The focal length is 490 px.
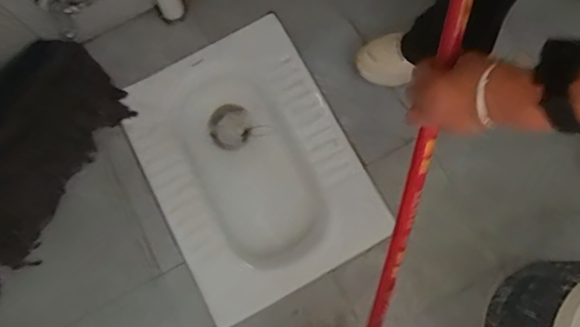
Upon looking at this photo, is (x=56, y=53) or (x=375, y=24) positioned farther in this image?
(x=375, y=24)

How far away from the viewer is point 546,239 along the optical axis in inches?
37.99

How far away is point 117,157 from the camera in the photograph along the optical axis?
101.7 cm

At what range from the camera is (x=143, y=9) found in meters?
1.033

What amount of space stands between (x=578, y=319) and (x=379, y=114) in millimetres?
514

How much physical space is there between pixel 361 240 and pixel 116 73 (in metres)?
0.684

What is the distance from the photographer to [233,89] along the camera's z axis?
109.4 cm

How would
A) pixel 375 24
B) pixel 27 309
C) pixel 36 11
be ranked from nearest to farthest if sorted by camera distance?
pixel 36 11 → pixel 27 309 → pixel 375 24

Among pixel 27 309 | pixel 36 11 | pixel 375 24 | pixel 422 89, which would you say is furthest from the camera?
pixel 375 24

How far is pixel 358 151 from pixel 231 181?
0.910ft

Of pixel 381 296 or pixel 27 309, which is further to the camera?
pixel 27 309

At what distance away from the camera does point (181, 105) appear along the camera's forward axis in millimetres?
1046

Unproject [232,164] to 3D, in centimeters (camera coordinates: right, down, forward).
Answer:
(-12.6, 0.0, 106.4)

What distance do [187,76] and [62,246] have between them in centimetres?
42.6

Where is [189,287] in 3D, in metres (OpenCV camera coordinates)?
(-0.199, 0.243, 0.990)

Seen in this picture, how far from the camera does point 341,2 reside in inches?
43.08

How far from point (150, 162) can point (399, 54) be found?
55.4 cm

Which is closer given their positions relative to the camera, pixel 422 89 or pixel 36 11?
pixel 422 89

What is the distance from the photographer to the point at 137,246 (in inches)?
39.20

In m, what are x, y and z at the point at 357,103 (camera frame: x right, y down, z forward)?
(0.139, -0.126, 1.007)

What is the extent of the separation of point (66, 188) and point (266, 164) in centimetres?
41.0

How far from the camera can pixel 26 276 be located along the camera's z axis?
0.960 metres

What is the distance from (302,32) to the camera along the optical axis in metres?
1.009
